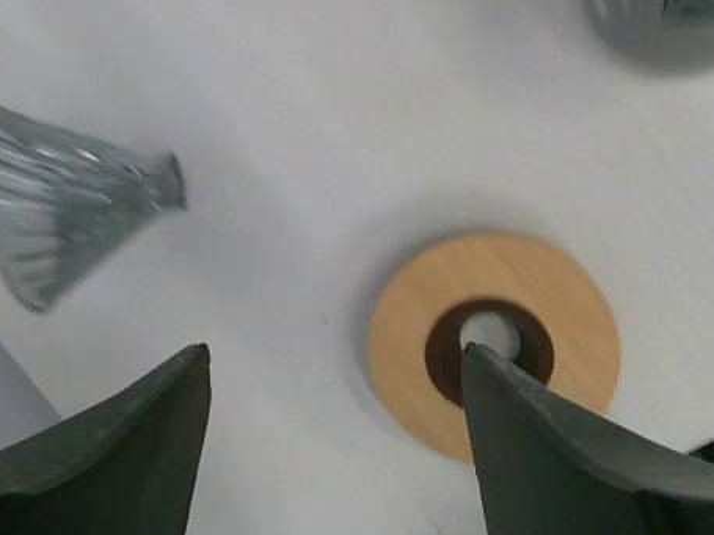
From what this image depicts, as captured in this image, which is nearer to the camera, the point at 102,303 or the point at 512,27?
the point at 512,27

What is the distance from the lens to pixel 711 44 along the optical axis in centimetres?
26.6

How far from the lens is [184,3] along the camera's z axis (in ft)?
1.022

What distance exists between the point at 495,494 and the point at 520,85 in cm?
21.7

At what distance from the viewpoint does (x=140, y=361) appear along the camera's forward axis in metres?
0.371

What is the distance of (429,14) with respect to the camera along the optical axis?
28.7 cm

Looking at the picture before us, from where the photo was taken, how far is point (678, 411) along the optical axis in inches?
12.10

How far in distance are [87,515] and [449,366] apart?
0.253 meters

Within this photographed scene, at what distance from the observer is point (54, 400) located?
39.5cm

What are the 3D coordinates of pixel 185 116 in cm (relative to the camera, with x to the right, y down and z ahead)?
(-9.1, -8.0, 32.6)

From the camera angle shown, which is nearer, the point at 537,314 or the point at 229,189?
the point at 537,314

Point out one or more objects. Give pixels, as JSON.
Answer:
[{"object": "ring", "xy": [495, 344]}]

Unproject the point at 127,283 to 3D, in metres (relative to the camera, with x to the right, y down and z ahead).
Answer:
(-0.136, 0.009, 0.359)

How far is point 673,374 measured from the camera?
0.303 m

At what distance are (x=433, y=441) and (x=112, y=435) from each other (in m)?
0.250

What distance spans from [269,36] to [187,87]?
52mm

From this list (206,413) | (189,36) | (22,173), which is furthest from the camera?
(22,173)

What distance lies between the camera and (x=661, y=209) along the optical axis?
286mm
